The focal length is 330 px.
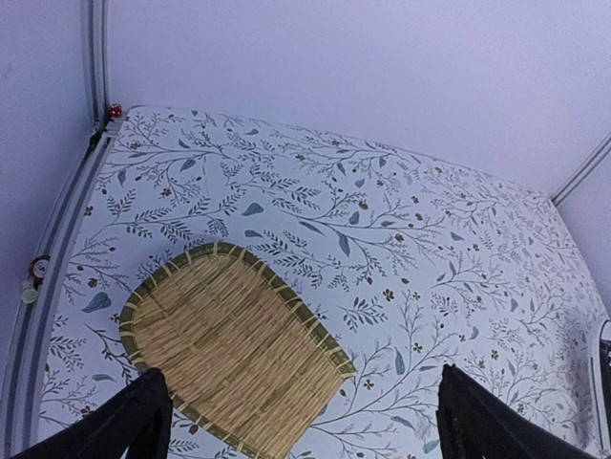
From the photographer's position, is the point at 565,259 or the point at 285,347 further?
the point at 565,259

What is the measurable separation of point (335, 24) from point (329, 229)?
309mm

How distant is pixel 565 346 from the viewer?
0.450m

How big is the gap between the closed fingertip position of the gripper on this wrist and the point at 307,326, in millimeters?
229

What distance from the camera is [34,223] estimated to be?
321mm

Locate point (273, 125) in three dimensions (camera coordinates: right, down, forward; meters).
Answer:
(-0.051, -0.175, 0.555)

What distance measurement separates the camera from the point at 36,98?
27.4 cm

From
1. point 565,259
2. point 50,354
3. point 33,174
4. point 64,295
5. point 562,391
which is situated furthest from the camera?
point 565,259

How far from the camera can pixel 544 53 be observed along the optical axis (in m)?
0.453

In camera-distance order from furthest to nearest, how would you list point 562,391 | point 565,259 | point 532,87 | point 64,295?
point 565,259, point 532,87, point 562,391, point 64,295

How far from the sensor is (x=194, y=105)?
51.3cm

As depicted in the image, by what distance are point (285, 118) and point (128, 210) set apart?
319mm

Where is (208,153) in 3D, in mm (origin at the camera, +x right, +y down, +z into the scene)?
(-140, -107, 464)

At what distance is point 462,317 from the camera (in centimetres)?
42.2

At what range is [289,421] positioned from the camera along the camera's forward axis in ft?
0.851

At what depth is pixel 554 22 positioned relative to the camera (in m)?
0.398

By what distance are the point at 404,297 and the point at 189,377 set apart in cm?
28.5

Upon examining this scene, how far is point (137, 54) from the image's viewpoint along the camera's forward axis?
41.6cm

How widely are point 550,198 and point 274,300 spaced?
953 mm

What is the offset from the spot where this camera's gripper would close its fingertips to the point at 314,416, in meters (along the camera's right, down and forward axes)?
(0.011, 0.125, 0.173)

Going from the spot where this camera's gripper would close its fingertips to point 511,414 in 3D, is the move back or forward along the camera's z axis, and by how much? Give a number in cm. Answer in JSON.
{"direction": "back", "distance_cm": 3.3}

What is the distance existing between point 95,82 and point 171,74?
0.127m

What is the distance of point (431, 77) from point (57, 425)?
0.708 metres

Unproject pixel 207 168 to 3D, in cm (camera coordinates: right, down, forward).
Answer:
(-13.5, -8.0, 44.6)

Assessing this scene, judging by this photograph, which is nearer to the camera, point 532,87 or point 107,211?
point 107,211

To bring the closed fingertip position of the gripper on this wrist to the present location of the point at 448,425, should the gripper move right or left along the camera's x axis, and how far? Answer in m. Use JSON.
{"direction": "right", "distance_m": 0.046}
